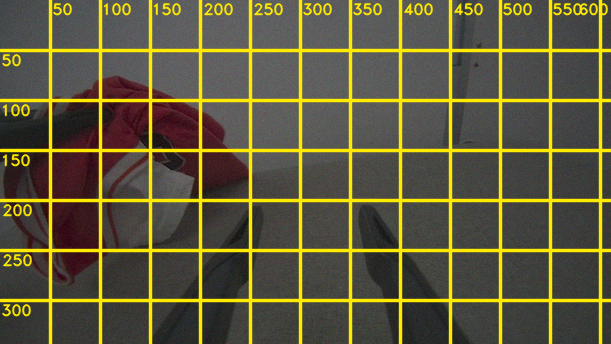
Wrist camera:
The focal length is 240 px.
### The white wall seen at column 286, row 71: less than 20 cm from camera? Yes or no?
No

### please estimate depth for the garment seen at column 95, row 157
Approximately 21.5 cm

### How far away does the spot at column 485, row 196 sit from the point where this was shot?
Approximately 26.1 cm

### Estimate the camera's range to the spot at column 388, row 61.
Approximately 48.5 cm

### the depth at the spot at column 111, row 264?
Approximately 27.2 cm

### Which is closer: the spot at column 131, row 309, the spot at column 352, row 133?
The spot at column 131, row 309

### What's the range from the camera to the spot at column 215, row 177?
Approximately 36.0 cm

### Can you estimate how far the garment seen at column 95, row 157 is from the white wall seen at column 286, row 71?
Approximately 38.5 cm

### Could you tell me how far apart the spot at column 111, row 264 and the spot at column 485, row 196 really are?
Approximately 44.0 cm

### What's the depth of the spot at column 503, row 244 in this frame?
Approximately 20.3 cm

